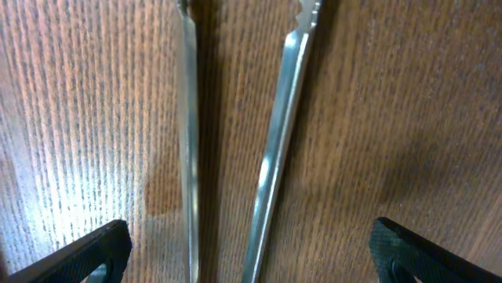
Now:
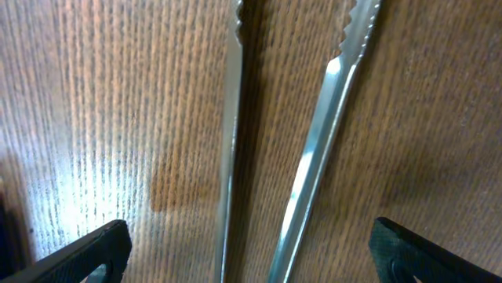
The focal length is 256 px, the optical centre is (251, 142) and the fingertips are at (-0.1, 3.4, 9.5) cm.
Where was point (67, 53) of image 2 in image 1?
[11, 37]
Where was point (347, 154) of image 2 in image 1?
[314, 133]
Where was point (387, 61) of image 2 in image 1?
[348, 33]
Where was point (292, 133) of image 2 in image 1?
[255, 113]
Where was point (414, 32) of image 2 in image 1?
[373, 1]
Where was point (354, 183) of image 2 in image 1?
[324, 163]
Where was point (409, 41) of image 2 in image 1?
[368, 10]
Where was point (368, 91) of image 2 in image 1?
[330, 65]
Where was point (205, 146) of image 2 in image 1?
[166, 131]
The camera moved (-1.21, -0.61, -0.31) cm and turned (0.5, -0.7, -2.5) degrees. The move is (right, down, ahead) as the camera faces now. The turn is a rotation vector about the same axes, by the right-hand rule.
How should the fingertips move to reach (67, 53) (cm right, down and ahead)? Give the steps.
Same point in image 1: (11, 37)
Lens distortion: small
Without the rotation = (11, 37) rotated by (-0.5, 0.7, 2.5) degrees = (22, 31)
Shift in x = 22 - 67 = -45 px
Pixels from centre = 22 - 251 = -229 px
Depth = (focal length · move right - pixels from centre · move ahead) / shift = (256 · (-1.21) - (-229) · (-0.31)) / (-45) = (-309.76 - 70.99) / (-45) = -380.75 / (-45) = 8.5 cm
Right of the camera = (x - centre x) · depth / focal length = (67 - 251) · 8.5 / 256 = -6.1 cm
Down from the camera = (y - centre y) · depth / focal length = (53 - 142) · 8.5 / 256 = -3.0 cm
Offset = (right, down, depth) - fingertips = (-6.1, -3.0, 8.5) - (-0.1, 3.4, 9.5) = (-6.0, -6.4, -1.0) cm
Between the fingers? no
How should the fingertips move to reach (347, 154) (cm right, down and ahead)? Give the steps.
Same point in image 1: (314, 133)
Lens distortion: small
Without the rotation = (314, 133) rotated by (-0.5, 0.7, 2.5) degrees = (318, 138)
Shift in x = 318 - 347 = -29 px
Pixels from centre = 318 - 251 = 67 px
Depth = (focal length · move right - pixels from centre · move ahead) / shift = (256 · (-1.21) - 67 · (-0.31)) / (-29) = (-309.76 - (-20.77)) / (-29) = -288.99 / (-29) = 10.0 cm
Right of the camera = (x - centre x) · depth / focal length = (347 - 251) · 10.0 / 256 = 3.8 cm
Down from the camera = (y - centre y) · depth / focal length = (154 - 142) · 10.0 / 256 = 0.5 cm
Offset = (right, down, depth) - fingertips = (3.8, 0.5, 10.0) - (-0.1, 3.4, 9.5) = (3.9, -2.9, 0.5) cm
Between the fingers? no
